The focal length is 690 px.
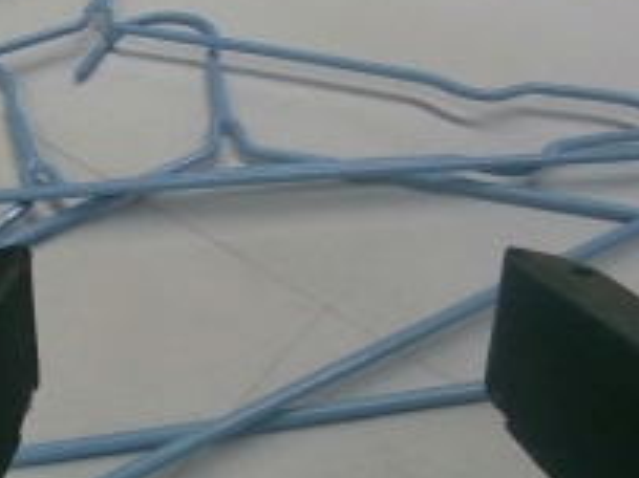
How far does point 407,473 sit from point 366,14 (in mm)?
206

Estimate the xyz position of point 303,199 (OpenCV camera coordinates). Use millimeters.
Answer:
(-6, -13, 227)

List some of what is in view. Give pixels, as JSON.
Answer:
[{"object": "hangers", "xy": [228, 171]}]

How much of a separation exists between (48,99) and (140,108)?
0.04m

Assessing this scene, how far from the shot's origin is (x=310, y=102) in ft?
0.86

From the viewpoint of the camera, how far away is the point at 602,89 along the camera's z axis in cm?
27.4

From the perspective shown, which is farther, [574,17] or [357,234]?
[574,17]

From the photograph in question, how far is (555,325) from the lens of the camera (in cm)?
9.1

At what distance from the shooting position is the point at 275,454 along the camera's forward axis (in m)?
0.17

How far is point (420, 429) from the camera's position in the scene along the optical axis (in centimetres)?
17.6

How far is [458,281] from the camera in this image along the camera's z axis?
0.688 feet

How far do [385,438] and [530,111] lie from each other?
146 mm

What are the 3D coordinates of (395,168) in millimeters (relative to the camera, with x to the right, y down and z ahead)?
(24, -23, 235)

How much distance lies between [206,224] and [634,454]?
15.6 centimetres

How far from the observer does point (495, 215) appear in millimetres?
230

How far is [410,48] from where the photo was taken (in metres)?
0.29

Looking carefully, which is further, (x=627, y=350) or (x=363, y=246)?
(x=363, y=246)

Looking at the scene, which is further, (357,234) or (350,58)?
(350,58)
